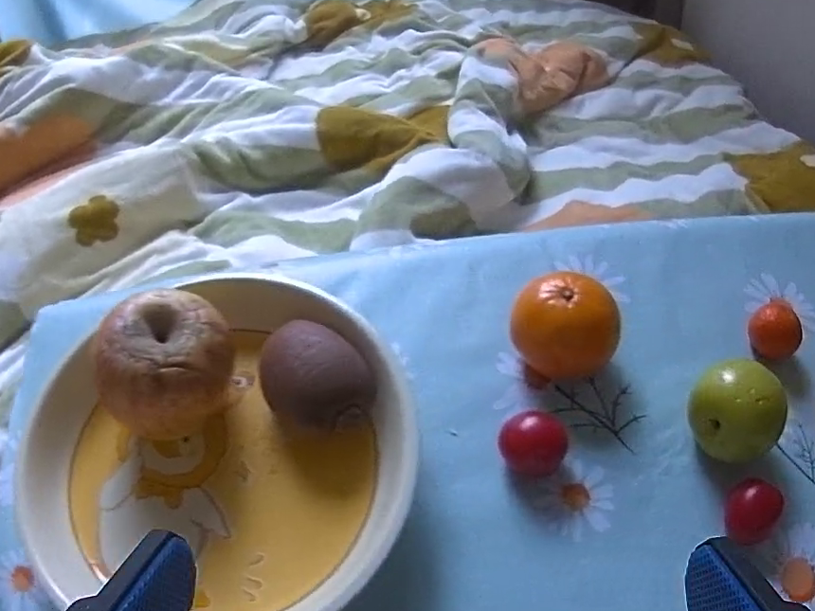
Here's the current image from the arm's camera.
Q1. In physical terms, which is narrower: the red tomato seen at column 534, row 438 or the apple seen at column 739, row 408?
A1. the red tomato

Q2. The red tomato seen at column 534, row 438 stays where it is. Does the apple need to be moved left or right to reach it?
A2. left

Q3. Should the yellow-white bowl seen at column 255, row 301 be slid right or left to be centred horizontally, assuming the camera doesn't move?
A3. right

